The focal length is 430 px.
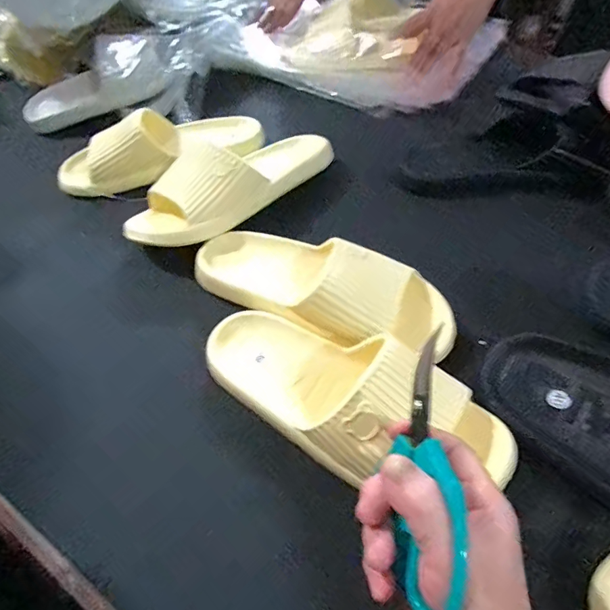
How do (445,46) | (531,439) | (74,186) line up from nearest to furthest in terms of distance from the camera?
(531,439), (74,186), (445,46)

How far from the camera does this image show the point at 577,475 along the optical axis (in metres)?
0.313

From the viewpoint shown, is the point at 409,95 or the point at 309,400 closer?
the point at 309,400

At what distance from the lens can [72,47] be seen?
25.46 inches

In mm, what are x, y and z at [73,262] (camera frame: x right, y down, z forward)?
(-309, -56, 570)

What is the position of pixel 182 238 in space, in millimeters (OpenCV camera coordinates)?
(-129, -70, 454)

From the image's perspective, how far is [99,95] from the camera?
0.627 metres

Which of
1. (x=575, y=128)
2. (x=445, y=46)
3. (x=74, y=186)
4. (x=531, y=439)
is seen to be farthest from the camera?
(x=445, y=46)

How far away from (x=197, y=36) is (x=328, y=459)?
605 millimetres

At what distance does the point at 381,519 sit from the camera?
0.233 m

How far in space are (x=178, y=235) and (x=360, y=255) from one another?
19.3 centimetres

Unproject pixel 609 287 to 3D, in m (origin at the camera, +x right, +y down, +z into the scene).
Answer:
(0.229, -0.013, 0.334)

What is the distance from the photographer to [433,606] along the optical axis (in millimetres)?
199

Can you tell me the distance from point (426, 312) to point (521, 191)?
22.2 cm

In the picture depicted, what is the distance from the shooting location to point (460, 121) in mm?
578

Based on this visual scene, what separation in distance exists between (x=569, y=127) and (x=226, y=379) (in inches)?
18.14

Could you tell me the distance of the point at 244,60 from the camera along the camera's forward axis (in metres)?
0.686

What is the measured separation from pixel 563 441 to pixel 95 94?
71.0 cm

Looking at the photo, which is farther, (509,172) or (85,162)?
(85,162)

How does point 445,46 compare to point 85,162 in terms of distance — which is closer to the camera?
point 85,162

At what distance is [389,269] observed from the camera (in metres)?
0.398

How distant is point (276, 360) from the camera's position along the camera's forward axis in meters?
0.374
